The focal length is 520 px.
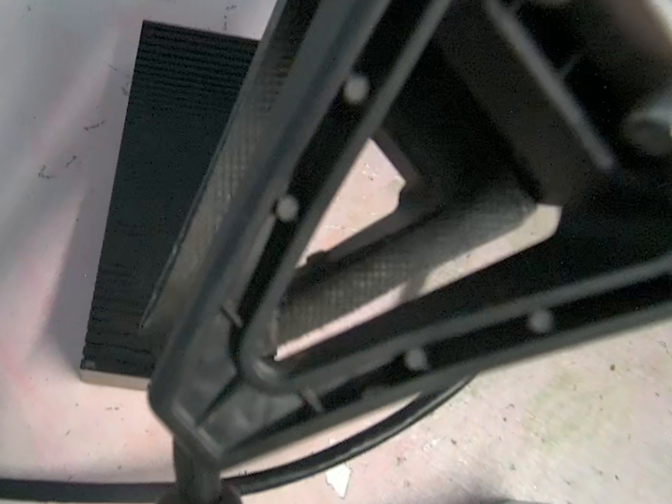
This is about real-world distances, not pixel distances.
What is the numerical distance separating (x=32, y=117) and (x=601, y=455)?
0.891ft

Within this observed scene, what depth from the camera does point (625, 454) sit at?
0.255 meters

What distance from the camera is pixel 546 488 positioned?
23.7 cm

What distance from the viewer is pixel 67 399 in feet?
0.582

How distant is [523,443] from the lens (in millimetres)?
240

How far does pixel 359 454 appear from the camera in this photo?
0.697 feet

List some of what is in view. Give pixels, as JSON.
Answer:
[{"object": "black cable", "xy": [32, 485]}, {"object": "switch", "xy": [165, 186]}]

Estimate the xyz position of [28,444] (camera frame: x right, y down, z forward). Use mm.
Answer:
(-108, 65, 168)

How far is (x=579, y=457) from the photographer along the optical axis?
24.7cm

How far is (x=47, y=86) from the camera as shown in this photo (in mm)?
210

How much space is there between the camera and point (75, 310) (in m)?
0.187

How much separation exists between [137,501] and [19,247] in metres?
0.100

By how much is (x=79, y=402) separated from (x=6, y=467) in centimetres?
3.1

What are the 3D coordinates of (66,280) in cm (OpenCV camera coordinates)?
(-10.7, 1.2, 18.9)
